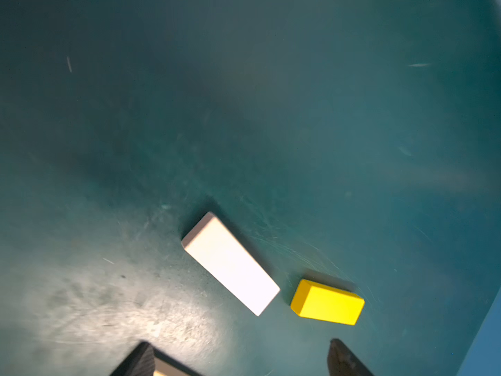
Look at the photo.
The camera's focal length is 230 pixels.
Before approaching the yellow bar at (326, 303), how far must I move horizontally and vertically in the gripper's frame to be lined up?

8.2cm right, then 10.0cm down

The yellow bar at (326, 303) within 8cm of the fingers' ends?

no

